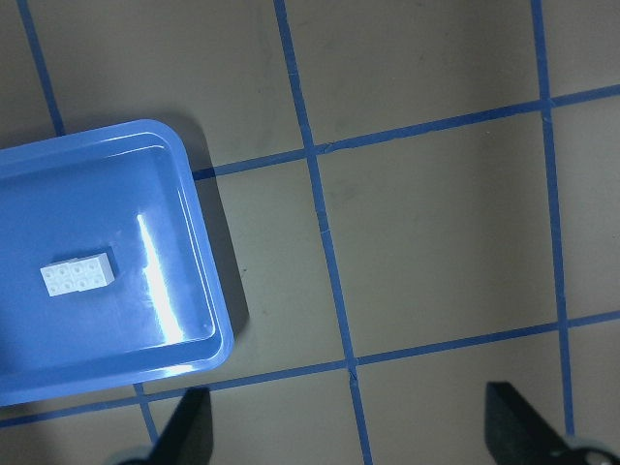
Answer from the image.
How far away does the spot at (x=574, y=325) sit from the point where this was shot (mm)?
About 500 mm.

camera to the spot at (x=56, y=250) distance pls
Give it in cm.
That's 48.2 cm.

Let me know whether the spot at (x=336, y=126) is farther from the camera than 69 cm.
no

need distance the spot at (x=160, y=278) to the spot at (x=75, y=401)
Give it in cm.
Around 19.1 cm.

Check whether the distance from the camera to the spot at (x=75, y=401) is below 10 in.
no

